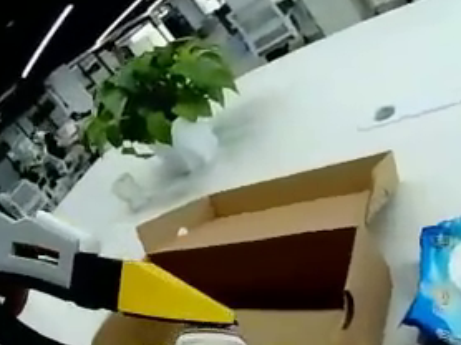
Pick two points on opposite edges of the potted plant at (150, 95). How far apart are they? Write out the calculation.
True span ≈ 22.8 cm
Edge pixels: (106, 80), (208, 117)
Span in pixels = √((208 - 106)² + (117 - 80)²) = 109 px
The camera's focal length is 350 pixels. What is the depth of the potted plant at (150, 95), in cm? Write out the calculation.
Distance = focal length · true span / span in pixels = 350 · 22.8 / 109 = 73.2 cm
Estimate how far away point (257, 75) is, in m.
1.150
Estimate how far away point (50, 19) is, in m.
4.698
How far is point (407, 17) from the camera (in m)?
0.738
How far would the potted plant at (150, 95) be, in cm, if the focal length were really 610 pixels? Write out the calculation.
Distance = focal length · true span / span in pixels = 610 · 22.8 / 109 = 127.6 cm
